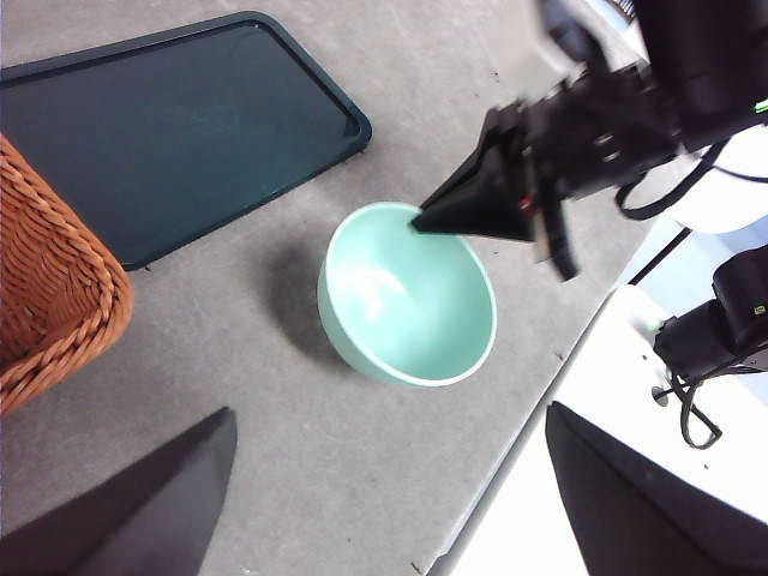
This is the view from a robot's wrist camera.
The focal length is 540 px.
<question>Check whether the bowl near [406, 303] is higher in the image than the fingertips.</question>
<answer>Yes.</answer>
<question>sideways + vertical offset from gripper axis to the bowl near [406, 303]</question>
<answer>Right by 9 mm / down by 78 mm.</answer>
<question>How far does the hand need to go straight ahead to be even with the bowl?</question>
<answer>264 mm.</answer>
